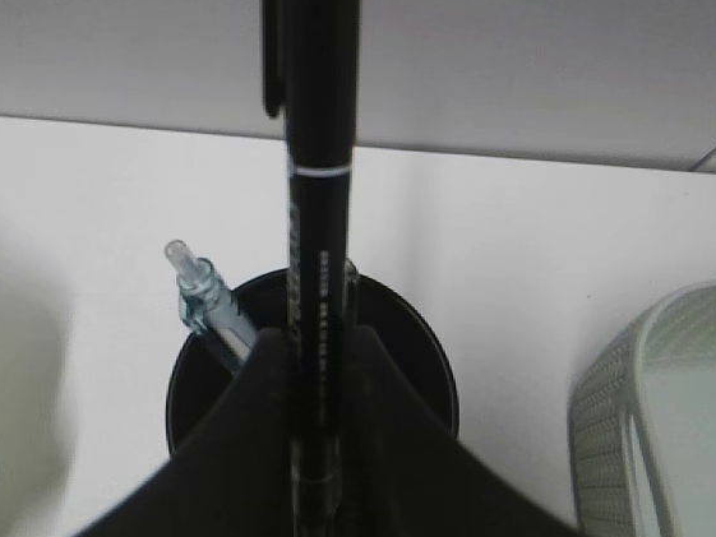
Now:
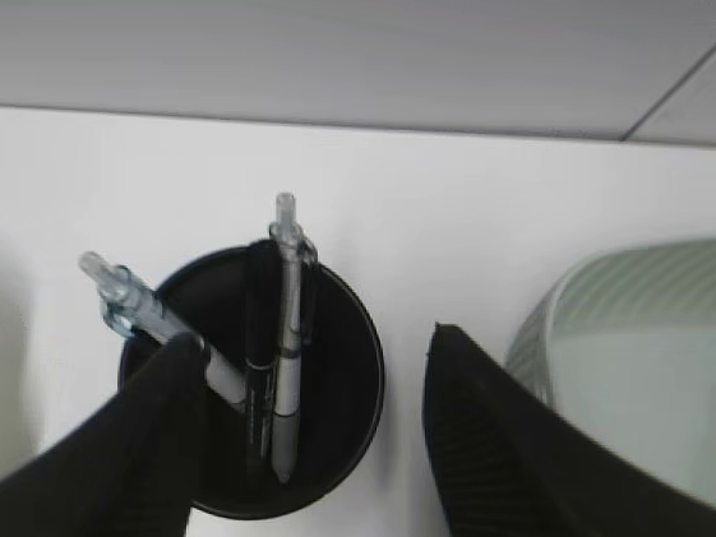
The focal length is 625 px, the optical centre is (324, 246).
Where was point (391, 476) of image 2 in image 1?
hidden
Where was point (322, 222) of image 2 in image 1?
[373, 245]
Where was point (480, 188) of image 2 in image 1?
[540, 215]
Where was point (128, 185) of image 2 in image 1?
[174, 201]
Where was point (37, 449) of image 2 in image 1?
[70, 473]
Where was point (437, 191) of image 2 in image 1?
[494, 217]
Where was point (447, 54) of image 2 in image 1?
[513, 72]
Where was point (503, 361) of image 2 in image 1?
[566, 401]
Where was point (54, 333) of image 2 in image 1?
[93, 351]
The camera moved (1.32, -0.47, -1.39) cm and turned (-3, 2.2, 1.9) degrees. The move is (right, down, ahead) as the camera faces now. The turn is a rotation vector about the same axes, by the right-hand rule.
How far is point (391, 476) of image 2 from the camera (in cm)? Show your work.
Same point in image 1: hidden, so can't triangulate
Depth by eye: about 28.1 cm
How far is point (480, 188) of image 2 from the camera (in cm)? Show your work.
Same point in image 1: (540, 215)
Lens distortion: small
Corrected for the turn = (540, 215) rotated by (3, -2.2, -1.9) degrees = (513, 176)
Shift in x = 513 - 480 = 33 px
Pixels from centre = 513 - 324 = 189 px
Depth = (focal length * move right - pixels from centre * move ahead) / shift = (625 * 1.32 - 189 * (-1.39)) / 33 = (825 - (-262.71)) / 33 = 1087.71 / 33 = 33.0 cm
